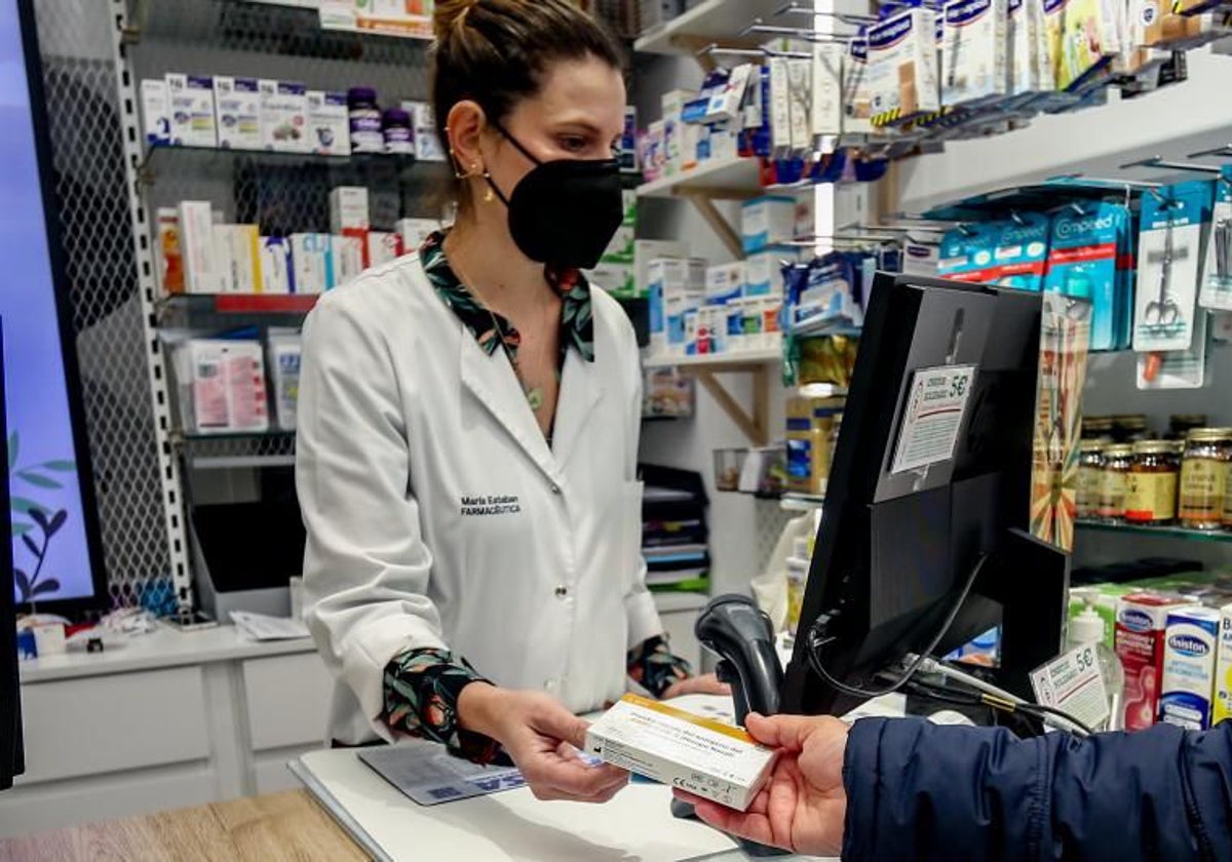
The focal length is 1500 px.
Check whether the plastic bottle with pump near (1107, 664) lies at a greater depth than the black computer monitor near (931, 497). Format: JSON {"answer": true}
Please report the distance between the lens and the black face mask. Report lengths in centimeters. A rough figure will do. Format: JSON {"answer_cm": 137}
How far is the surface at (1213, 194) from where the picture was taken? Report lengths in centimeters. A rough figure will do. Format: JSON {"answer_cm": 127}
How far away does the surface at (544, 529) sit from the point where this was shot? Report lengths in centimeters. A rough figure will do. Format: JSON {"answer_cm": 135}
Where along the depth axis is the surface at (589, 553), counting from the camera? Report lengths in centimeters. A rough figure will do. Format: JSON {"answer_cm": 140}
